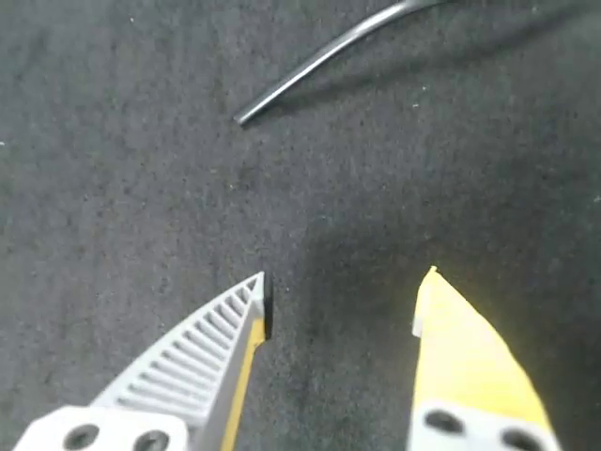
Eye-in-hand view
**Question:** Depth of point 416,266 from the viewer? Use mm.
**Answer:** Approximately 146 mm.

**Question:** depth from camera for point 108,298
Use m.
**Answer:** Approximately 0.152 m.

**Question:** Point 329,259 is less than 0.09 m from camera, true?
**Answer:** Nope

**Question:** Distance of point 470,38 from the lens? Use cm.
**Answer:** Depth: 14.3 cm.

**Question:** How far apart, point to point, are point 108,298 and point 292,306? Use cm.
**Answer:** Roughly 6.6 cm in a straight line.

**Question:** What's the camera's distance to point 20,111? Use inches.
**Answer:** I'd say 6.0 in.

